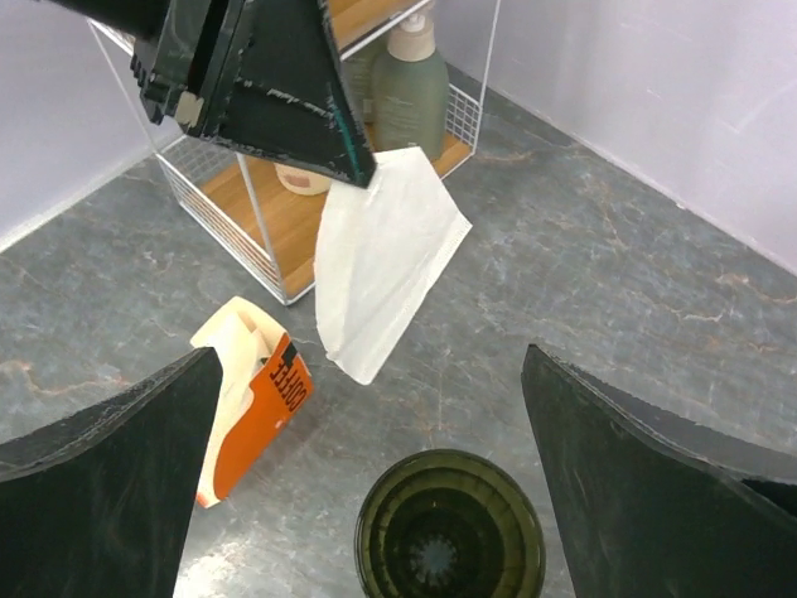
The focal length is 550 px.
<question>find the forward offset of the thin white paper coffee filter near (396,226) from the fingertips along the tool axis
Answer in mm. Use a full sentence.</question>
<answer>In the pointing direction, the distance still to close between the jaws and the thin white paper coffee filter near (396,226) is 110 millimeters.</answer>
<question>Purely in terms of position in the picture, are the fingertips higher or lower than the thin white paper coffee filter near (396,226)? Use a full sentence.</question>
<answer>The fingertips are lower in the picture.</answer>
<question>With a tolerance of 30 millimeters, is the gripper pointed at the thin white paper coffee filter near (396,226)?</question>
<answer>No.</answer>
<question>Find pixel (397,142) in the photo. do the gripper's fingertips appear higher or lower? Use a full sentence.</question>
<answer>The gripper's fingertips are lower in the photo.</answer>
